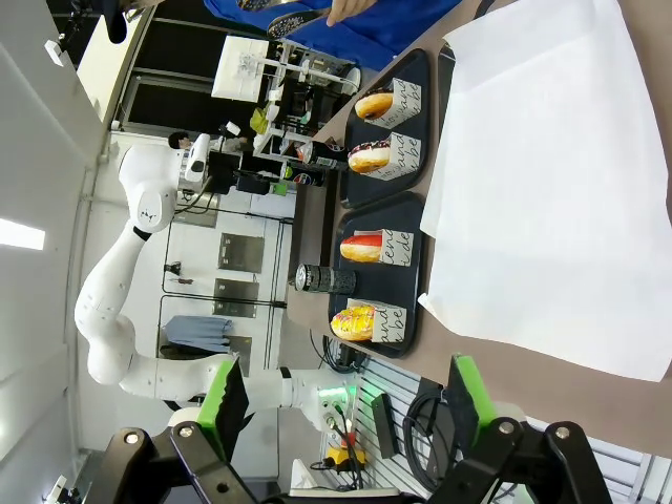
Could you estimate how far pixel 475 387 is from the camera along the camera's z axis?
11.4 centimetres

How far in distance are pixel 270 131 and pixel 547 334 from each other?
2893 millimetres

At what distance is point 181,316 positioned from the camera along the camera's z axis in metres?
3.942

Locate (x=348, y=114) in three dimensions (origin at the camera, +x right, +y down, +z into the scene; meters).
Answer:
(0.028, -0.360, 0.903)

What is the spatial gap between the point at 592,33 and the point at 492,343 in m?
0.358

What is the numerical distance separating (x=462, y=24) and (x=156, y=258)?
13.311 ft

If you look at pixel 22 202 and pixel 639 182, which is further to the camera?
pixel 22 202

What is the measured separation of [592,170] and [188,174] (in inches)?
25.48

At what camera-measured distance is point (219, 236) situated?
13.496ft

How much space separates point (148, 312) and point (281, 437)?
2.032 meters

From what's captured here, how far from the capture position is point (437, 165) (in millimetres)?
488

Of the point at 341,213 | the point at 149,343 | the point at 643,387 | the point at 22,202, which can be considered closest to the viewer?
the point at 643,387

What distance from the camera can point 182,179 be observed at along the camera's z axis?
68.9 centimetres

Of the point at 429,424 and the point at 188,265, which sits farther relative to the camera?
the point at 188,265

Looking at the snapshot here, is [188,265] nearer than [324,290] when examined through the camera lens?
No

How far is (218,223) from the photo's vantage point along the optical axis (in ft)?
13.491

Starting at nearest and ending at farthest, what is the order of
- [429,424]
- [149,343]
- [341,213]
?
[429,424] < [341,213] < [149,343]

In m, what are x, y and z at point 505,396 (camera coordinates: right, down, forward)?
(0.182, 0.147, 0.364)

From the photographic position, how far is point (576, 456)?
76mm

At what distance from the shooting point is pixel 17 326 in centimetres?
232.6

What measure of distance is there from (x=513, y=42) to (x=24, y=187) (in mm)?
3348

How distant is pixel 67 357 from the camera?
10.871ft

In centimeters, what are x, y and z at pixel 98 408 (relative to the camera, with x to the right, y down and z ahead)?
(-277.6, 173.9, 357.5)
